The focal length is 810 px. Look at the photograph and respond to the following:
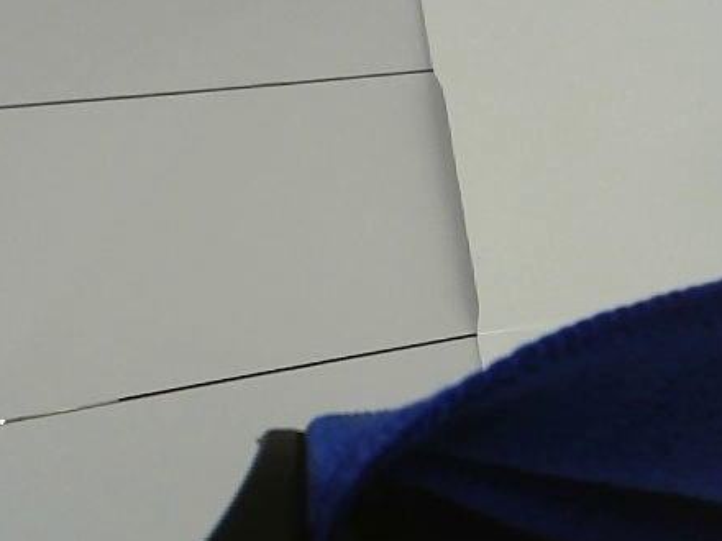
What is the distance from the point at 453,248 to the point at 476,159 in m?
0.131

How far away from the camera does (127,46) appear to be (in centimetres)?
107.4

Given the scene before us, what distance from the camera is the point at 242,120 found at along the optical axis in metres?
1.104

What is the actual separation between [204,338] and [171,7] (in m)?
0.453

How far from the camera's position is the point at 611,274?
34.68 inches

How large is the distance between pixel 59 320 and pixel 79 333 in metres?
0.030

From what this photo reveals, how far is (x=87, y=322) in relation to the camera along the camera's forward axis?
1020 mm

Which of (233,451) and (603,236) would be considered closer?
(603,236)

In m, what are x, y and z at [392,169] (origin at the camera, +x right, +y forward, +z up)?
(0.045, 1.154, 0.143)

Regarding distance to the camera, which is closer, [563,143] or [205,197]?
[563,143]

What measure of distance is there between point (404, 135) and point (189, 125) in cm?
30.4

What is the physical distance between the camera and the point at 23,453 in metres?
0.981

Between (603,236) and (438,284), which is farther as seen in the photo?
(438,284)

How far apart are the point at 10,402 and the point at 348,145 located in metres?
0.562

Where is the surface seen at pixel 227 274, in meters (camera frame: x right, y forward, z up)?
(-0.179, 1.073, -0.005)

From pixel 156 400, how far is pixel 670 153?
66.4cm

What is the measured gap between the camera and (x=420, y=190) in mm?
1161

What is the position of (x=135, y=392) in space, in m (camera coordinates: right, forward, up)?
(-0.291, 1.027, -0.158)

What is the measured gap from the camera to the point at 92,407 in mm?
1011

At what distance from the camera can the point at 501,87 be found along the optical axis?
1031 mm

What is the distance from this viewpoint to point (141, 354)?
1.033 m
